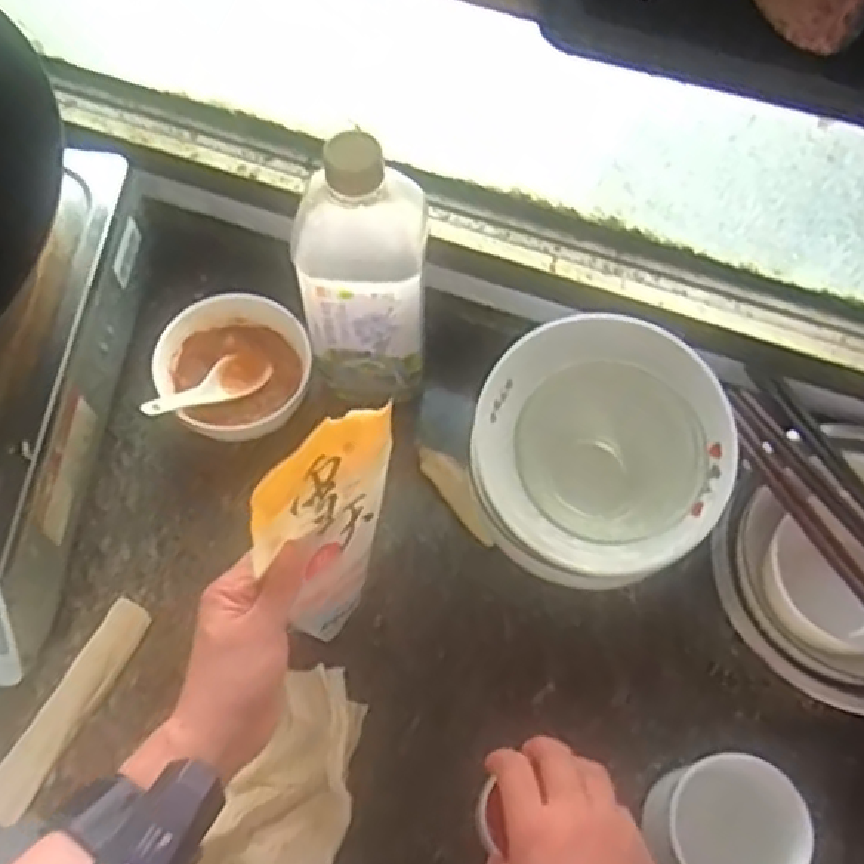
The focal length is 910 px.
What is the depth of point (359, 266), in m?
0.582
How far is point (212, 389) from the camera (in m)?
0.674
